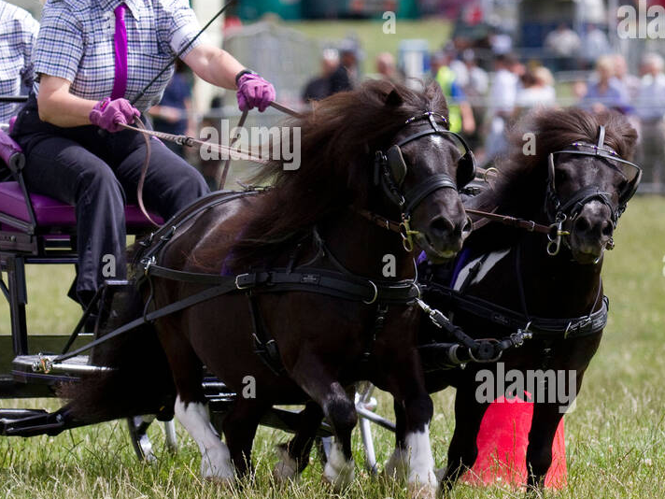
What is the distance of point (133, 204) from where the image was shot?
23.6 ft

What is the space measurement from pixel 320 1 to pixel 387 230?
5338 centimetres

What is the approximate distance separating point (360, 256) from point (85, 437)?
298 cm

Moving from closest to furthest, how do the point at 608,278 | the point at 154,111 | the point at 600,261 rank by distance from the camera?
the point at 600,261
the point at 608,278
the point at 154,111

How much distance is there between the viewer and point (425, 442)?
19.5 feet

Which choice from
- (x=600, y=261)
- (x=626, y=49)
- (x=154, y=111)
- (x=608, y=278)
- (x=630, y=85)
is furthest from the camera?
(x=626, y=49)

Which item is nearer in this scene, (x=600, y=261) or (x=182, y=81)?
(x=600, y=261)

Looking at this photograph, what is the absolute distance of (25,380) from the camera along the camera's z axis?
6908mm

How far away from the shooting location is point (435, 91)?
19.8ft

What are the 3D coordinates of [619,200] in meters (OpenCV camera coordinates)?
(0.95, -0.16, 6.09)

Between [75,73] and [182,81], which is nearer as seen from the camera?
[75,73]

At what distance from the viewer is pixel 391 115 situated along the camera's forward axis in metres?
5.87

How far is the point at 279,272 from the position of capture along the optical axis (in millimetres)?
6047

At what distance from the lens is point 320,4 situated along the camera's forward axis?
192 feet

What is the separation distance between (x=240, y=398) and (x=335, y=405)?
675 mm

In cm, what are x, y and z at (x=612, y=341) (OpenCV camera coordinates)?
(191, 63, 1261)

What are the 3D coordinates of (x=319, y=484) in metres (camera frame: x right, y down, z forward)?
(-0.05, 0.84, 6.59)

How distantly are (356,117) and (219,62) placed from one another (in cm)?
109

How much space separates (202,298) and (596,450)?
2101 mm

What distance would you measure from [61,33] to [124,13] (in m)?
0.29

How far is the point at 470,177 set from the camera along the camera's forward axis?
229 inches

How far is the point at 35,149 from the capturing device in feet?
22.9
